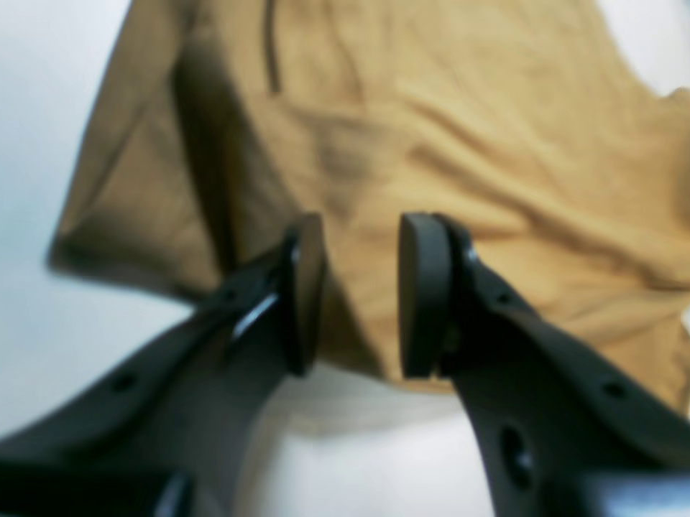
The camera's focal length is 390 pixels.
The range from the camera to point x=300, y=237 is 98 millimeters.
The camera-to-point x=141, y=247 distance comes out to 115 millimeters.
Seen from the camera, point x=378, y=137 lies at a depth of 151 millimeters.
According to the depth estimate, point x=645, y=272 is 311 millimeters from the camera.
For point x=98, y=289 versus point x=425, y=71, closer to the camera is point x=98, y=289.
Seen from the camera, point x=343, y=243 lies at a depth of 156 millimeters.
